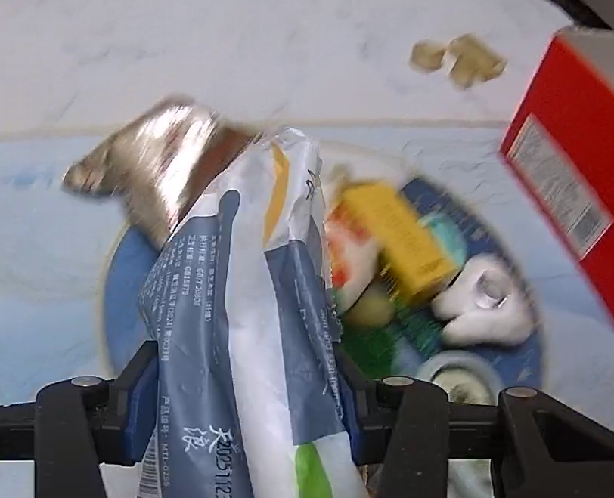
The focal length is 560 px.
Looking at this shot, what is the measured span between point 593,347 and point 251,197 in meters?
0.278

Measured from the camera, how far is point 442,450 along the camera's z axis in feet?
0.256

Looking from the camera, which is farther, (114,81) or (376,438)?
(114,81)

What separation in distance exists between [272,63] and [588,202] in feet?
0.845

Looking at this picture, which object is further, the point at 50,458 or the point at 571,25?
the point at 571,25

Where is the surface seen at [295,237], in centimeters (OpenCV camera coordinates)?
(-0.2, -0.2, 12.0)

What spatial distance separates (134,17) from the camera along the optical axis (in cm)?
43.9

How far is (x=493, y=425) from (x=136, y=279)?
0.750ft

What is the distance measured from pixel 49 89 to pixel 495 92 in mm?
369

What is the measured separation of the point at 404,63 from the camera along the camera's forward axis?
46.7 cm

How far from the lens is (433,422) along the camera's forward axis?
0.088 m

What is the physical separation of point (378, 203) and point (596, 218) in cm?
15.1

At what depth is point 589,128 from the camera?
32.1 cm

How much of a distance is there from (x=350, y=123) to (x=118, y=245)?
0.191 m

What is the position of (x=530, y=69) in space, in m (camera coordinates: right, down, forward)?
(0.226, -0.174, 0.513)

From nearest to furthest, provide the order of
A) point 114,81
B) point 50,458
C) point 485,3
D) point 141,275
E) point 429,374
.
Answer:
point 50,458
point 429,374
point 141,275
point 114,81
point 485,3

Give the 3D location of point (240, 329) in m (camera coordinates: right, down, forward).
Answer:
(-0.014, 0.017, 0.120)

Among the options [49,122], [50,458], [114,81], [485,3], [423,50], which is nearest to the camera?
[50,458]

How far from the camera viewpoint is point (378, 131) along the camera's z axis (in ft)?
1.313

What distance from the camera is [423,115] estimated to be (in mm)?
423

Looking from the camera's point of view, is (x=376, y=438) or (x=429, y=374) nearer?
(x=376, y=438)

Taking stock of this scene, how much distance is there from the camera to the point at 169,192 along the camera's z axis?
0.288m

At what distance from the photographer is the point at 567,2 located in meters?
2.394
